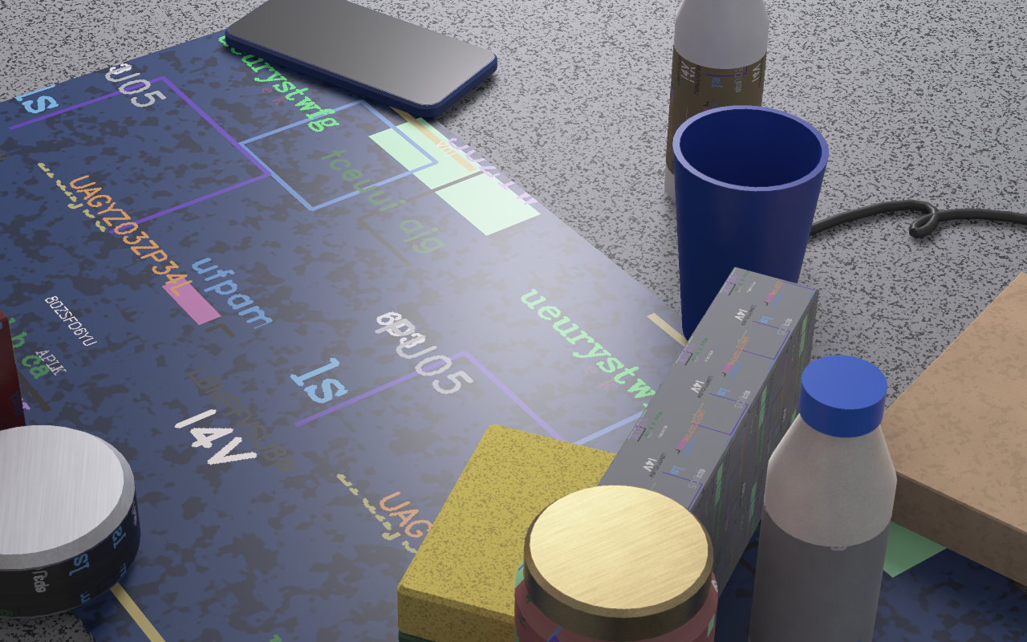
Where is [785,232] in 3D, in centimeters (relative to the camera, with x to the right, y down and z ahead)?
(11.8, -3.9, 96.0)

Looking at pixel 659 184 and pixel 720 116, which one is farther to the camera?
pixel 659 184

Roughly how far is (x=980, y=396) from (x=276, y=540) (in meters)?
0.307

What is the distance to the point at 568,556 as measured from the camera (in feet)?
2.388

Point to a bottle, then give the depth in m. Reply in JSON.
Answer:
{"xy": [826, 511], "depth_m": 0.782}

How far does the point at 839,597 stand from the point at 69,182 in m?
0.493

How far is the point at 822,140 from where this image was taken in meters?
0.971

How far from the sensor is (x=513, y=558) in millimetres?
861

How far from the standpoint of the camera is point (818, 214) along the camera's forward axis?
43.62 inches

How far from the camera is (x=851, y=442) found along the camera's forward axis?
2.539 feet

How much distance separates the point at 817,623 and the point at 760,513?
110mm

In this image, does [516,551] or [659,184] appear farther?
[659,184]

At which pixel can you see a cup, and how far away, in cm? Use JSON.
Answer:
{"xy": [742, 213], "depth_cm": 94.8}

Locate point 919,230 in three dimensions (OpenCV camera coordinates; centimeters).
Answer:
(20.1, -4.5, 108.9)

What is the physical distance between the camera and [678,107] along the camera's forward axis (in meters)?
1.083

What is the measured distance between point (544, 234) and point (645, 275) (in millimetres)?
57

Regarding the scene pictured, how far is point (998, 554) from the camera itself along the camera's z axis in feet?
2.941

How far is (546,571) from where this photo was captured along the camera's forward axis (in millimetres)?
722

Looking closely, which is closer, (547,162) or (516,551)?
(516,551)
